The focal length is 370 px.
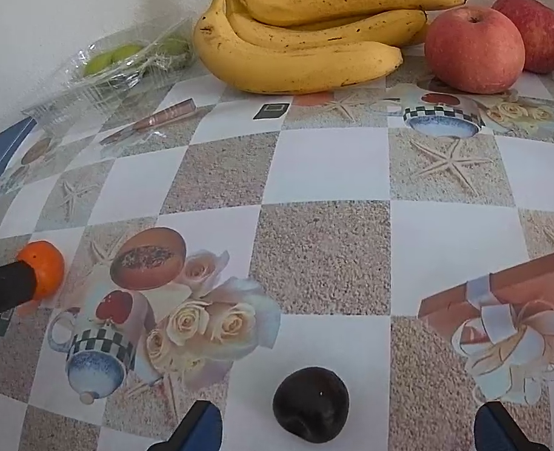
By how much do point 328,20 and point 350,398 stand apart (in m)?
0.29

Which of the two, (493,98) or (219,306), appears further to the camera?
(493,98)

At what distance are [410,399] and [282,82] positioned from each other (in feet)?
0.73

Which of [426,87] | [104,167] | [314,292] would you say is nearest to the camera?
[314,292]

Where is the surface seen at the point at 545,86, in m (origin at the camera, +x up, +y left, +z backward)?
(0.130, -0.209, -0.234)

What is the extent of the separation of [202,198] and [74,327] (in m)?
0.11

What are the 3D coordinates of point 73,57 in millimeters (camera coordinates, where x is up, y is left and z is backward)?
(228, 267, -395)

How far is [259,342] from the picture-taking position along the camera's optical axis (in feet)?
0.50

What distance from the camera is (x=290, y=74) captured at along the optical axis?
9.99 inches

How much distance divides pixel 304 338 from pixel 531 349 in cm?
9.6

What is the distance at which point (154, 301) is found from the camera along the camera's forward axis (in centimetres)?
18.3

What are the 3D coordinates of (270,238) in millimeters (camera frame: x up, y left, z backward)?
(-7, 3, -186)

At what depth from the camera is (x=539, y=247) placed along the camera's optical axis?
0.14 m

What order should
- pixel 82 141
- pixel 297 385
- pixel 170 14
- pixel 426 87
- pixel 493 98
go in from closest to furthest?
pixel 297 385 < pixel 493 98 < pixel 426 87 < pixel 82 141 < pixel 170 14

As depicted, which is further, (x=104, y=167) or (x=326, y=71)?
(x=104, y=167)

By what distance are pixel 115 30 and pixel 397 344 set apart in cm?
46.9

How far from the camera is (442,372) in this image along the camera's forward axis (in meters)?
0.12

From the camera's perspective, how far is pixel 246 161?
8.96 inches

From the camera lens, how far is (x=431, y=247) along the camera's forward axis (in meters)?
0.16

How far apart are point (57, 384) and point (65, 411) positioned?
0.062 ft

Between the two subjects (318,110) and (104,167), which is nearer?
(318,110)

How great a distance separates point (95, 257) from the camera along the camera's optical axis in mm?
218

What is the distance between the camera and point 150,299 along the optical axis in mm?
184
